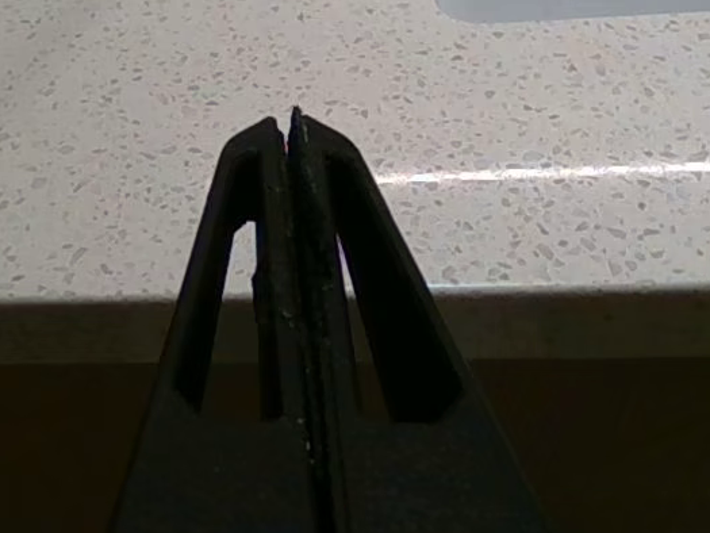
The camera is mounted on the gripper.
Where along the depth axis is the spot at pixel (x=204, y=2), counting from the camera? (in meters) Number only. 0.36
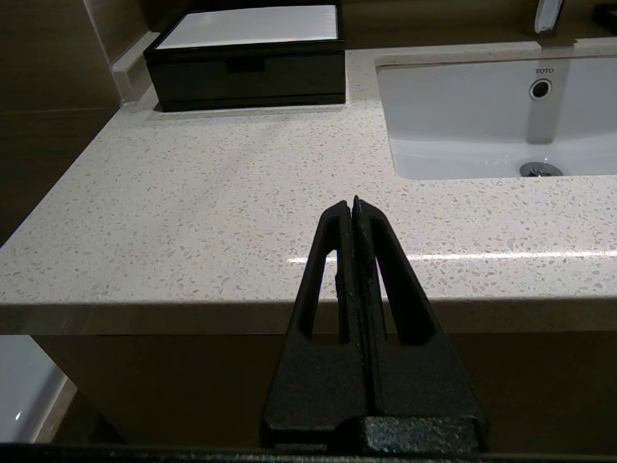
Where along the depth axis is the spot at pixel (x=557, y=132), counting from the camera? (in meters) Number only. 0.59
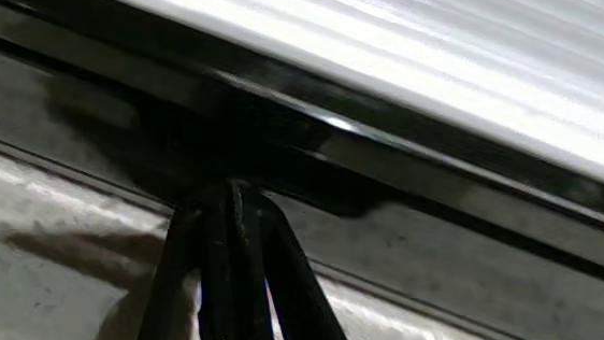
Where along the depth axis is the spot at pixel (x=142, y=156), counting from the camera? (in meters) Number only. 0.13
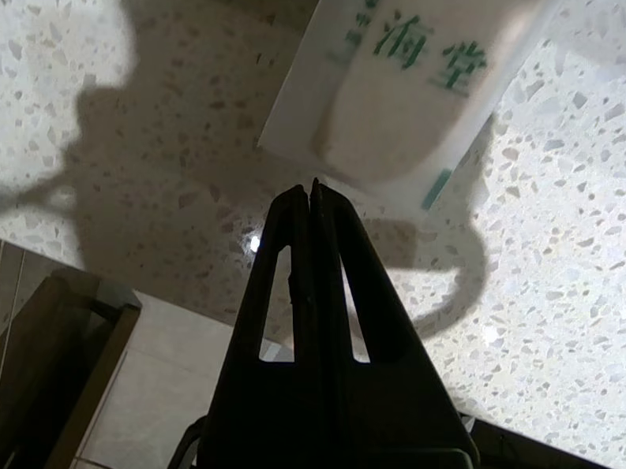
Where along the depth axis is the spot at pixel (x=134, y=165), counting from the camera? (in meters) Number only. 0.15
